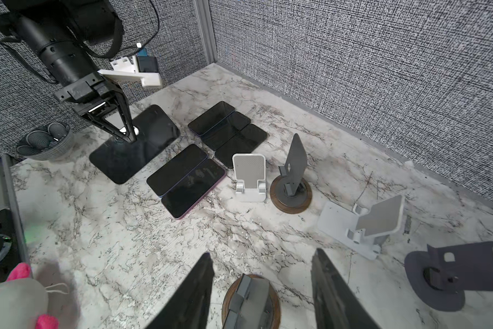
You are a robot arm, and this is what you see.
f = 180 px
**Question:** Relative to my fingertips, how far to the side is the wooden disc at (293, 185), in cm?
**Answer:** right: 8

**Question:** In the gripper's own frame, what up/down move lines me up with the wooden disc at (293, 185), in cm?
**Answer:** down: 12

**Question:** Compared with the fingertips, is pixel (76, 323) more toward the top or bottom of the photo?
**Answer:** bottom

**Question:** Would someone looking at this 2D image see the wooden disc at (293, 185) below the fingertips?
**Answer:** no

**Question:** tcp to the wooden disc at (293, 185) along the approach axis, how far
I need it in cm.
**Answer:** 23

